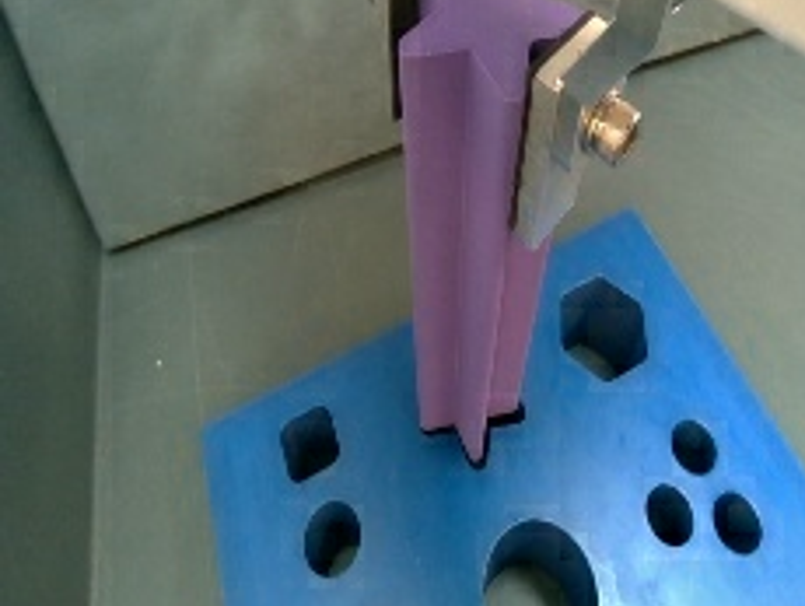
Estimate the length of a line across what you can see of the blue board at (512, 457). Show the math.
True size: about 24.6 cm
Edges: (208, 457), (792, 457)
Apparent size = 792 - 208 = 584 px
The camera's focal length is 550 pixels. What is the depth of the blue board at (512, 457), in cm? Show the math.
Depth = focal length * true size / apparent size = 550 * 24.6 / 584 = 23.2 cm
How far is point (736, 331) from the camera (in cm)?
31.2
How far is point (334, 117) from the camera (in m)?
0.37
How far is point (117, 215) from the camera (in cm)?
34.5
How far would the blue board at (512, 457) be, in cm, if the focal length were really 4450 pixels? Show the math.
Depth = focal length * true size / apparent size = 4450 * 24.6 / 584 = 187.4 cm
